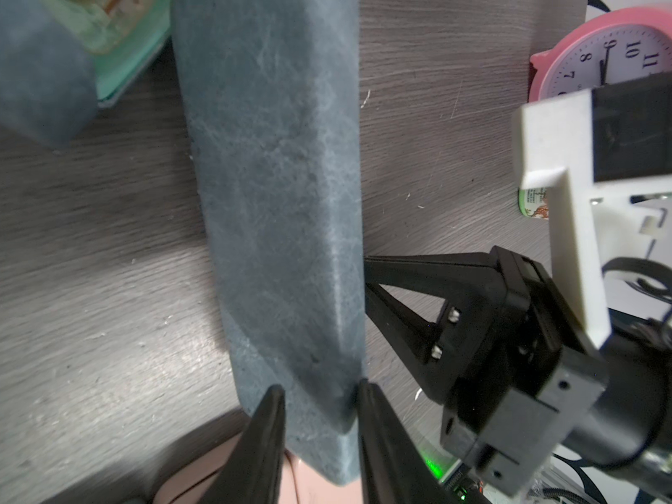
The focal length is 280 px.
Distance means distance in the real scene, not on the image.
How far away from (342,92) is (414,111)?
15.2 cm

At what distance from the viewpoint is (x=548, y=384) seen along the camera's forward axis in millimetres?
96

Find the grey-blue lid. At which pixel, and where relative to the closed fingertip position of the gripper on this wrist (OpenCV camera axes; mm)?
[277,196], offset (-9, -63, -17)

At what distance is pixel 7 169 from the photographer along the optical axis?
3.40 inches

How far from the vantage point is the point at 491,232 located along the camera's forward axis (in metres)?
0.305

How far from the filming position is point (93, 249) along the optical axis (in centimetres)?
10.5

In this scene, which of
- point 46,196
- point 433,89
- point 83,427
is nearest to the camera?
point 46,196

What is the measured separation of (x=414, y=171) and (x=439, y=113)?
1.84 inches

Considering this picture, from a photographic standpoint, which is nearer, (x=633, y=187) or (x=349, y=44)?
(x=349, y=44)

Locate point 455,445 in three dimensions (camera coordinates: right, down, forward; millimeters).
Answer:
(47, 72, 117)

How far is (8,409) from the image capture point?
0.100 meters

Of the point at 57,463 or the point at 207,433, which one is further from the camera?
the point at 207,433

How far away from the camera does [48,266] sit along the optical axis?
0.098 metres

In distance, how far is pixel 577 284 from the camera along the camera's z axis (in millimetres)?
112

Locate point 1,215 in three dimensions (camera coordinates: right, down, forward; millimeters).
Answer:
(-116, -12, 88)

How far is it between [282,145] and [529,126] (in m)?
0.095

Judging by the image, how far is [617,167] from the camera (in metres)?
0.102

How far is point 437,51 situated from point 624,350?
0.628 feet
